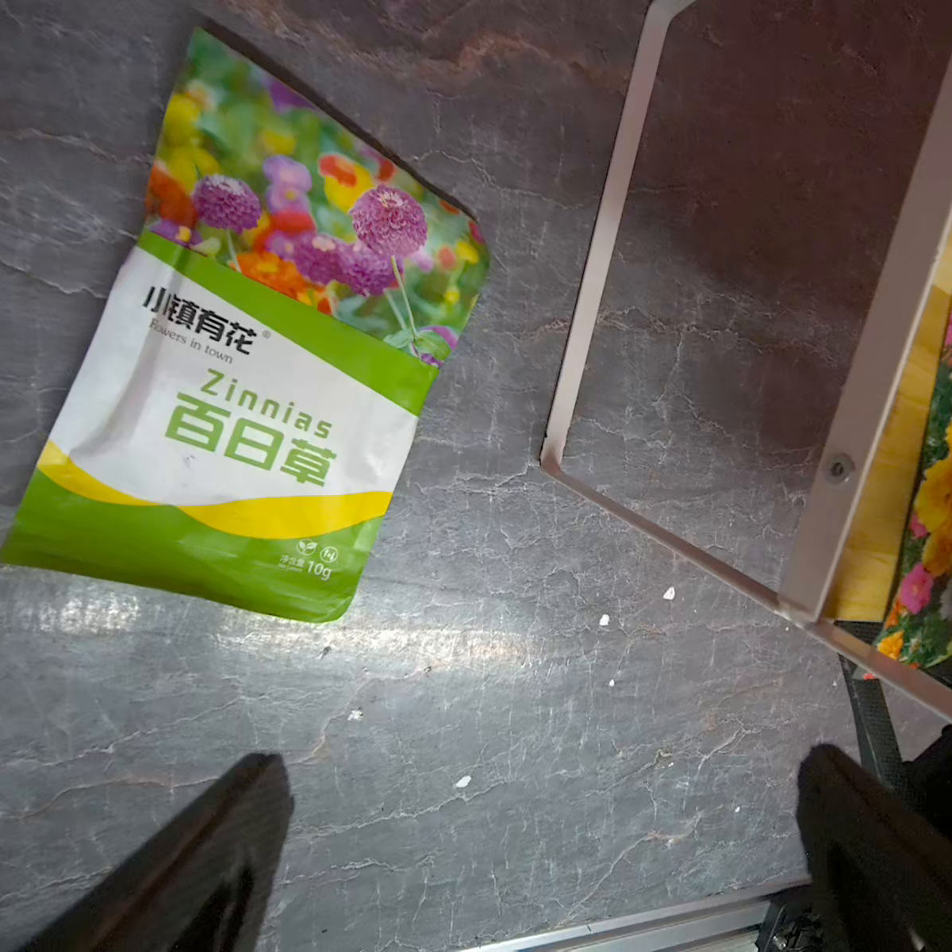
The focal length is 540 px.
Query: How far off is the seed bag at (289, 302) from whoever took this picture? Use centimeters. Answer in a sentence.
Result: The estimated depth of the seed bag at (289, 302) from the camera is 19.8 centimeters.
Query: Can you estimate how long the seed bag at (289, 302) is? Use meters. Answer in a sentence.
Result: In real life, the seed bag at (289, 302) is about 0.174 meters long.
